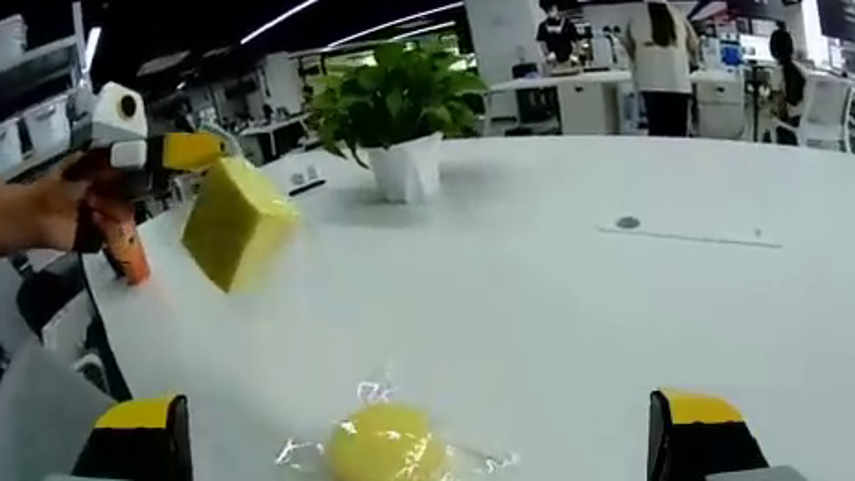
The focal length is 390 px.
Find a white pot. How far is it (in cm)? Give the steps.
Location: (406, 170)
Opposite edges: (376, 179), (437, 165)
Apparent size = sqrt((437 - 376)^2 + (179 - 165)^2) = 63 px
True size ≈ 12.9 cm
Distance = focal length * true size / apparent size = 390 * 12.9 / 63 = 79.9 cm
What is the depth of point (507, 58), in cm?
524.7
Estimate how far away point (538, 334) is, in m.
0.364
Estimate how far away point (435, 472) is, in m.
0.217
